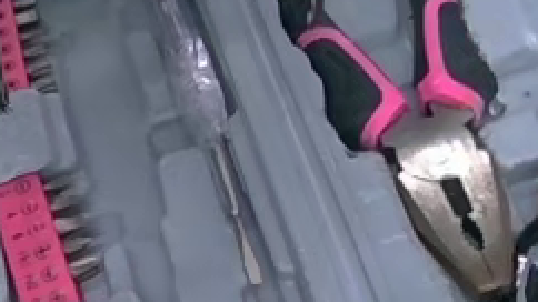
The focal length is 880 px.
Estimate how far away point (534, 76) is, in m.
0.26
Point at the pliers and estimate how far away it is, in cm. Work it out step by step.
Location: (447, 183)
Edge pixels: (332, 125), (487, 65)
Apparent span = √((487 - 332)² + (125 - 65)²) = 166 px
Real span ≈ 4.9 cm
Distance = focal length · real span / apparent span = 880 · 4.9 / 166 = 26.0 cm
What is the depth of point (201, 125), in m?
0.27
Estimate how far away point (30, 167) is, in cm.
26.4
